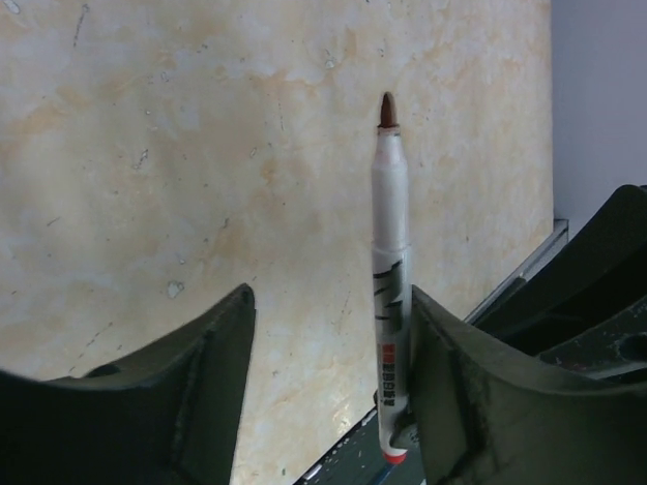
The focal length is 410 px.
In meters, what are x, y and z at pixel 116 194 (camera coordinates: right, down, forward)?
(-0.092, -0.021, 0.179)

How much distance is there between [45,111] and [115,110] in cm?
2.6

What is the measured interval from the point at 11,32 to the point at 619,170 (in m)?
0.71

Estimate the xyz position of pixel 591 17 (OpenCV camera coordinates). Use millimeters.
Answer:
(369, -311, 549)

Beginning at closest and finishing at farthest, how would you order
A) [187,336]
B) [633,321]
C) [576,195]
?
[187,336], [633,321], [576,195]

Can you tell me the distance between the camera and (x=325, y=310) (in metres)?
0.28

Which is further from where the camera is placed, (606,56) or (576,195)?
(576,195)

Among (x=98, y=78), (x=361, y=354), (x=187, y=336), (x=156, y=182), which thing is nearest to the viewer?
(x=187, y=336)

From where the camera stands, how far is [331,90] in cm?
26.6

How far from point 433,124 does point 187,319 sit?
26.5cm

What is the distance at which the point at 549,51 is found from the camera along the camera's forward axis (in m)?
0.55

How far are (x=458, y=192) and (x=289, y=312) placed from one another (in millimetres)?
230

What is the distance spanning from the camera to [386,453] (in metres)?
0.14

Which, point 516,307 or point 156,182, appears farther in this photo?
point 156,182

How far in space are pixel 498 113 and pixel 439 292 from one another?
0.715 feet

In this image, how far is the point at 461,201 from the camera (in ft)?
1.33

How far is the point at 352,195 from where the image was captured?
0.29 m

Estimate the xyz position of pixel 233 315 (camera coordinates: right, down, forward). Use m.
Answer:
(-0.025, 0.021, 0.113)

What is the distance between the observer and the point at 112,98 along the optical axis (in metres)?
0.17

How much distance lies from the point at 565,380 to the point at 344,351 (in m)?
0.24

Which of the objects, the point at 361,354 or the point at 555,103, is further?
the point at 555,103

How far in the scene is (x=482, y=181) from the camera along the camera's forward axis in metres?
0.44

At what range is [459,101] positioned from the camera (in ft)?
1.26
